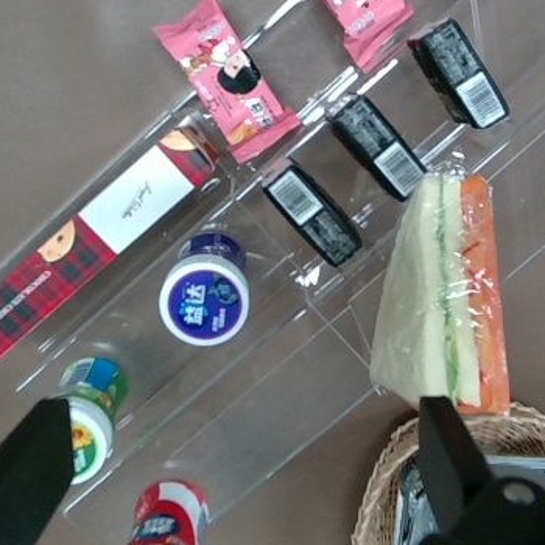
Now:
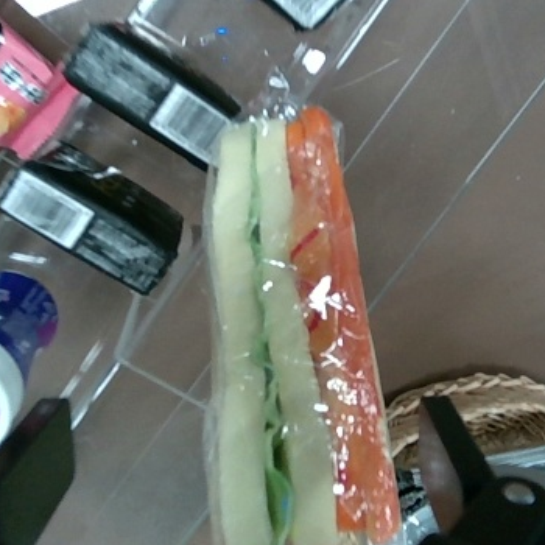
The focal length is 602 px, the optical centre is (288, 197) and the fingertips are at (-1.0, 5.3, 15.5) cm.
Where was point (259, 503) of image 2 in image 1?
[443, 374]
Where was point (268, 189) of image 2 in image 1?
[451, 214]
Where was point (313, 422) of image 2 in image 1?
[471, 342]
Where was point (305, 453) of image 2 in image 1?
[466, 357]
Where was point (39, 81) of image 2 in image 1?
[273, 114]
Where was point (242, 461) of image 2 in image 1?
[435, 351]
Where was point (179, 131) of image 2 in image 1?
[389, 169]
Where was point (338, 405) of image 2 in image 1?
[484, 337]
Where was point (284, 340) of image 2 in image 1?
[459, 296]
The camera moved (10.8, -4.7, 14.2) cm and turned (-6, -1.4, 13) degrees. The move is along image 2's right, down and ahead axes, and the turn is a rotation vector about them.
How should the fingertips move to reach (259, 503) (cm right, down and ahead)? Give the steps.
Same point in image 1: (443, 374)
Lens distortion: small
Without the rotation = (443, 374) rotated by (6, 1.4, -13) degrees = (484, 269)
Shift in y = 269 − 503 = -234 px
Pixels from centre = 269 − 197 = 72 px
Depth = (focal length × move down − pixels from centre × move ahead) ÷ shift = (602 × (-4.7) − 72 × 14.2) ÷ (-234) = (-2829.4 − 1022.4) ÷ (-234) = -3851.8 ÷ (-234) = 16.5 cm
Right of the camera = (x − centre x) × depth ÷ focal length = (259 − 288) × 16.5 ÷ 602 = -0.8 cm
Down from the camera = (y − centre y) × depth ÷ focal length = (503 − 197) × 16.5 ÷ 602 = 8.4 cm
From the fingertips = (right, down, depth) − fingertips = (-0.8, 8.4, 16.5) − (-1.0, 5.3, 15.5) = (0.2, 3.1, 1.0) cm
Between the fingers? no
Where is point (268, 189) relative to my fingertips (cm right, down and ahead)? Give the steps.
Same point in image 1: (451, 214)
Lens distortion: small
Without the rotation = (451, 214) rotated by (6, 1.4, -13) degrees = (460, 112)
Shift in x = 460 − 268 = 192 px
Pixels from centre = 460 − 288 = 172 px
Depth = (focal length × move right − pixels from centre × move ahead) ÷ shift = (602 × 10.8 − 172 × 14.2) ÷ 192 = (6501.6 − 2442.4) ÷ 192 = 4059.2 ÷ 192 = 21.1 cm
Right of the camera = (x − centre x) × depth ÷ focal length = (268 − 288) × 21.1 ÷ 602 = -0.7 cm
Down from the camera = (y − centre y) × depth ÷ focal length = (189 − 197) × 21.1 ÷ 602 = -0.3 cm
From the fingertips = (right, down, depth) − fingertips = (-0.7, -0.3, 21.1) − (-1.0, 5.3, 15.5) = (0.3, -5.6, 5.6) cm
Between the fingers? no
